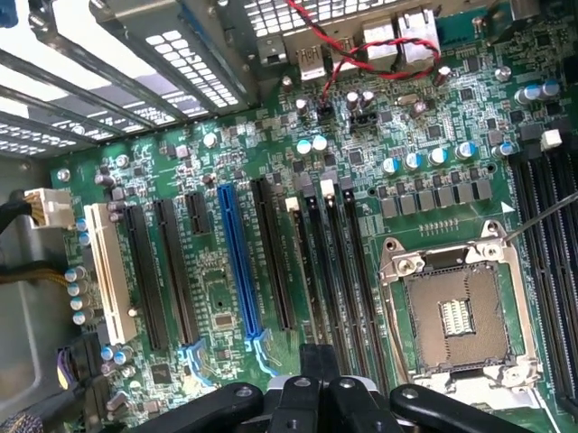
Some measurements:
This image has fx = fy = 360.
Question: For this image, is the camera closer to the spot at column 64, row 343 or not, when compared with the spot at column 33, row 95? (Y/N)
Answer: N.

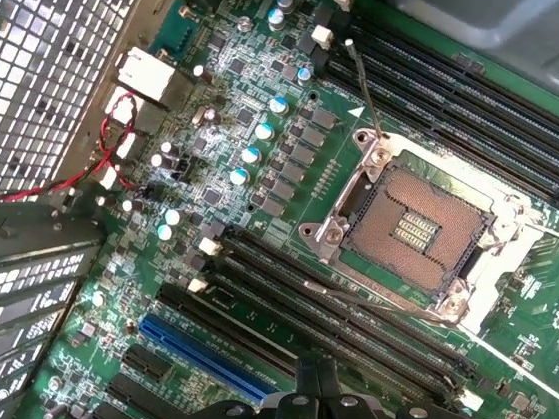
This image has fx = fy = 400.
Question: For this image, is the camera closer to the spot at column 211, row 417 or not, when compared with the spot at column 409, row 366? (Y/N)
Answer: Y.

